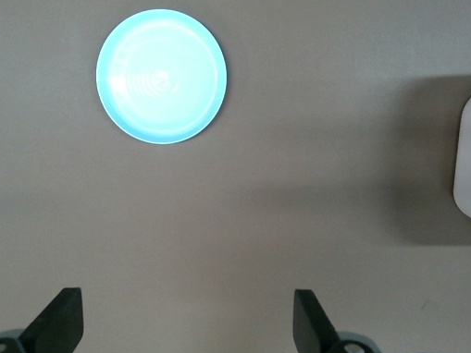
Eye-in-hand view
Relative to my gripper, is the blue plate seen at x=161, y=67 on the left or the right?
Left.

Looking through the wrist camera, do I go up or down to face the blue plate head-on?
Up.

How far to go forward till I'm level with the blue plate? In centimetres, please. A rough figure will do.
37 cm.

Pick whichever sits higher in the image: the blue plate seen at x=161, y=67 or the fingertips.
The blue plate seen at x=161, y=67.

